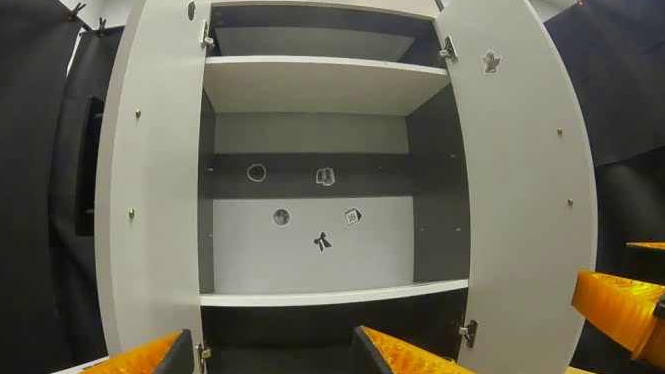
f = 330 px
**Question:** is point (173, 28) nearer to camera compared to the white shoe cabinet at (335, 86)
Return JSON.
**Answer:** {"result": true}

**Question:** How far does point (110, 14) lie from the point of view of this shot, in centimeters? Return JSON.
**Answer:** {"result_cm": 113.5}

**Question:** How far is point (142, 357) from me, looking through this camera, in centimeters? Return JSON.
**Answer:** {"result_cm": 10.0}

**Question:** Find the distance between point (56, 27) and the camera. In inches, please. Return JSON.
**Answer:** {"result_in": 25.2}

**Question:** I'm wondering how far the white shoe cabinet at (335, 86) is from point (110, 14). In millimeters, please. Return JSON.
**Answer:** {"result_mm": 1480}

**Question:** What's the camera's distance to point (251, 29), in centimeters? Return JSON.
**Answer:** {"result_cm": 59.9}

